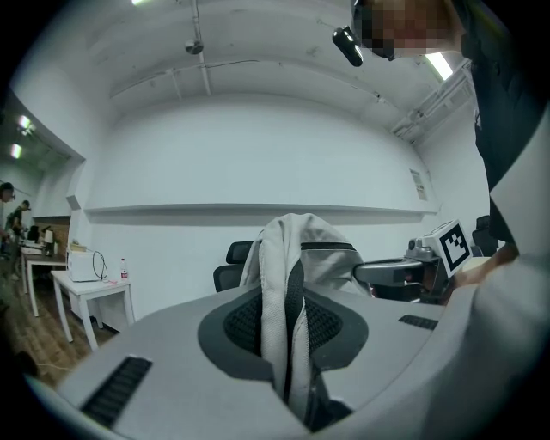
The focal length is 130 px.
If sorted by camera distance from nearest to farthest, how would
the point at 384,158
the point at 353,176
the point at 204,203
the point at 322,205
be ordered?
the point at 204,203 < the point at 322,205 < the point at 353,176 < the point at 384,158

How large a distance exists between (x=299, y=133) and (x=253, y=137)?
496 millimetres

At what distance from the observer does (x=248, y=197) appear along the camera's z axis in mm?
972

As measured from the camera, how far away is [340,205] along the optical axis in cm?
107.8

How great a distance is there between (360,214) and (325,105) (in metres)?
1.62

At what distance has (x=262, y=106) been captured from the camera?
1.24 metres

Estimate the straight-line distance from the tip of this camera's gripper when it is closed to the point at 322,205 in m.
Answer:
1.04

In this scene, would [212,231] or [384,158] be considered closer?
[212,231]

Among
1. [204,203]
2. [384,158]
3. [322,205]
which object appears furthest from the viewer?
[384,158]

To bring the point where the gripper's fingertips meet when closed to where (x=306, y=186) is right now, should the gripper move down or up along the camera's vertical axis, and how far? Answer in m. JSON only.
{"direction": "up", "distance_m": 0.341}

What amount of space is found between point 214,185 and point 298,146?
2.854ft

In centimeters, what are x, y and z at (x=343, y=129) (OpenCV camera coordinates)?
(88.1, -117.0, 136.2)

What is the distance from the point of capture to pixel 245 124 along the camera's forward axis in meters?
1.15

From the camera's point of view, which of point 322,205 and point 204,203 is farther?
point 322,205

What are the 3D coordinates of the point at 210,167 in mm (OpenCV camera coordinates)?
(-545, -448, 993)

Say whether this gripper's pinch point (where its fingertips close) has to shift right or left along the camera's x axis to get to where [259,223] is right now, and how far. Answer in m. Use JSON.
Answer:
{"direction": "left", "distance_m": 0.142}

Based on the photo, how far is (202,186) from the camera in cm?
94.5

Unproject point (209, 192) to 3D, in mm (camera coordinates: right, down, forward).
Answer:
(-516, -217, 942)

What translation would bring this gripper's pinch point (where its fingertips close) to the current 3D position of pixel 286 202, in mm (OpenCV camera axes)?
(82, -189, 894)

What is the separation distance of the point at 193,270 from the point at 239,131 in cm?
134.9

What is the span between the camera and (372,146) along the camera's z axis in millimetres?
1395

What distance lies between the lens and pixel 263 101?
4.158 ft

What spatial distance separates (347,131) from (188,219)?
2.09m

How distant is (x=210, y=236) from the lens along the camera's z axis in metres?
1.00

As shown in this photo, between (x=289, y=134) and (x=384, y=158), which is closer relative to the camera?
(x=289, y=134)

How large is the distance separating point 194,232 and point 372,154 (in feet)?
7.23

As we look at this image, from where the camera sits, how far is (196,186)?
3.080 ft
